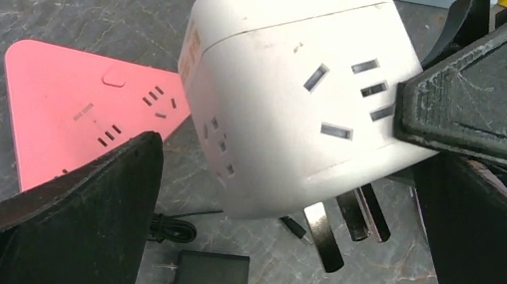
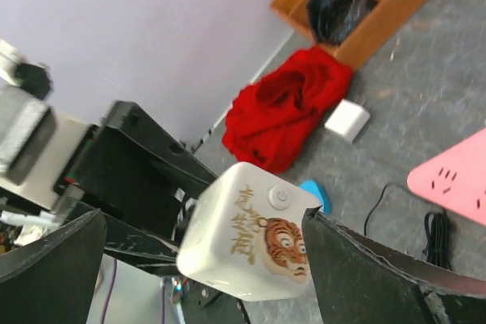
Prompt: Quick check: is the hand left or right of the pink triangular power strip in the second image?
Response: Left

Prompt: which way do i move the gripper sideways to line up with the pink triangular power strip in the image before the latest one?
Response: Left

